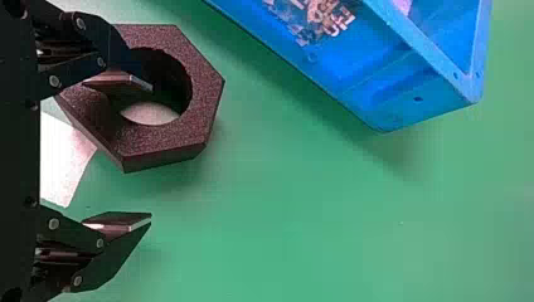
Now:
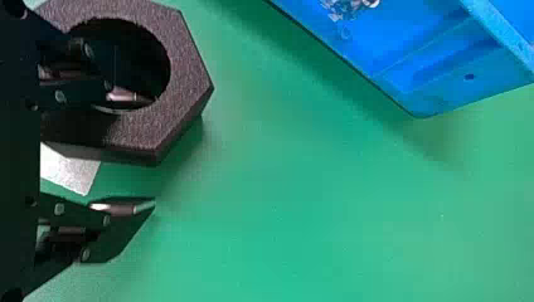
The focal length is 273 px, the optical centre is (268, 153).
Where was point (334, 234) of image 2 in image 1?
[300, 239]
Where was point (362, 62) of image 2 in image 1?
[327, 82]
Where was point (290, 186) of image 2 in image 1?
[260, 195]
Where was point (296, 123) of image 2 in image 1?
[267, 137]
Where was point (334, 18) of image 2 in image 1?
[301, 43]
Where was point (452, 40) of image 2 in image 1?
[401, 68]
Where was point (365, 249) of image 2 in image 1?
[330, 253]
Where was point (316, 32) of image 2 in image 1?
[286, 55]
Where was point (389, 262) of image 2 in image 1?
[352, 264]
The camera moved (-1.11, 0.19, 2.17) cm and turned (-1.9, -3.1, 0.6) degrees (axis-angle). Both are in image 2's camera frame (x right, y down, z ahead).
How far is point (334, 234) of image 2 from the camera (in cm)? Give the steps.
Same point in image 1: (300, 239)
Lens distortion: small
Without the rotation = (300, 239) rotated by (1.9, 3.1, -0.6) degrees = (316, 229)
Disparity in x = 316 - 334 = -18 px
Pixels from centre = 316 - 268 = 48 px
Depth = (focal length × move right - pixels from centre × move ahead) / disparity = (273 × (-1.11) - 48 × 2.17) / (-18) = (-303.03 - 104.16) / (-18) = -407.19 / (-18) = 22.6 cm
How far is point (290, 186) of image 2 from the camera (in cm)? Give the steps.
Same point in image 1: (260, 195)
Lens distortion: small
Without the rotation = (260, 195) rotated by (1.9, 3.1, -0.6) degrees = (275, 186)
Disparity in x = 275 - 290 = -15 px
Pixels from centre = 275 - 268 = 7 px
Depth = (focal length × move right - pixels from centre × move ahead) / disparity = (273 × (-1.11) - 7 × 2.17) / (-15) = (-303.03 - 15.19) / (-15) = -318.22 / (-15) = 21.2 cm
